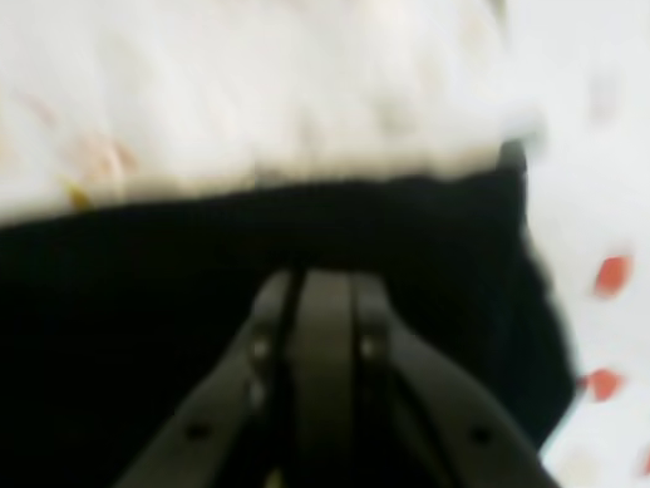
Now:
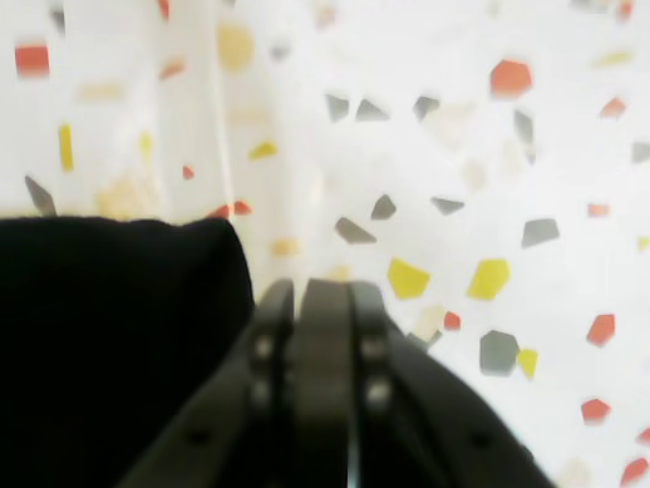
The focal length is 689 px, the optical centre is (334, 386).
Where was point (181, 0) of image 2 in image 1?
out of view
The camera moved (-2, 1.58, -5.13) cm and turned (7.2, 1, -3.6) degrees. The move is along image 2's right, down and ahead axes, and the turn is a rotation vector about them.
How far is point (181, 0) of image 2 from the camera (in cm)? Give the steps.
Same point in image 1: out of view, so can't triangulate
Depth ≈ 19.8 cm
